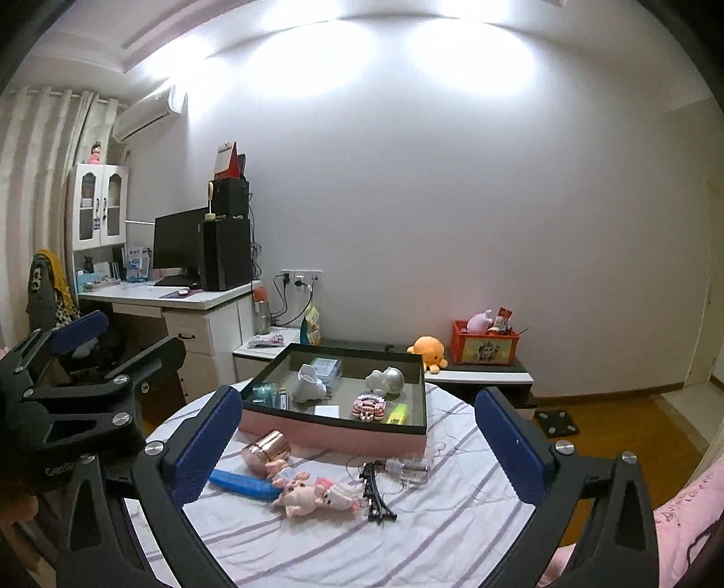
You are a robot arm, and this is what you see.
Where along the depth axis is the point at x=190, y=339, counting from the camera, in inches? approximately 44.4 inches
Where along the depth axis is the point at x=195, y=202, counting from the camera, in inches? approximately 60.4 inches
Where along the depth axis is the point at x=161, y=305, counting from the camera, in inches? approximately 43.8 inches
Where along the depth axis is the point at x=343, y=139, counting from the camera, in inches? approximately 51.0 inches
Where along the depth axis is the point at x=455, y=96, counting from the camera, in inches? approximately 44.1 inches
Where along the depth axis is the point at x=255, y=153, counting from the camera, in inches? approximately 54.6 inches
